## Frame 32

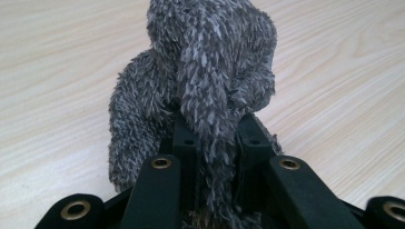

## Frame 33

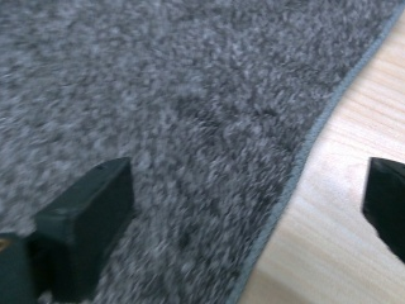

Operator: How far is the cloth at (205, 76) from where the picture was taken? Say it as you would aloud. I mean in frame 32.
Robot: Four inches
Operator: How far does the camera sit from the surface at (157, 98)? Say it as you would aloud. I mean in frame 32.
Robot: Four inches
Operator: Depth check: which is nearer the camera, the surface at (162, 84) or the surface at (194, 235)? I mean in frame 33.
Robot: The surface at (194, 235)
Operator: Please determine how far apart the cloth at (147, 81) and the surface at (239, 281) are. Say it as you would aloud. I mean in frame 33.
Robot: Five inches
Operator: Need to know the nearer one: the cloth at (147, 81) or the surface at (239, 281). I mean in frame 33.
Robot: The surface at (239, 281)
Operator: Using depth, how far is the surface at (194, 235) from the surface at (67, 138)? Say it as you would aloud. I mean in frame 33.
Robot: Four inches
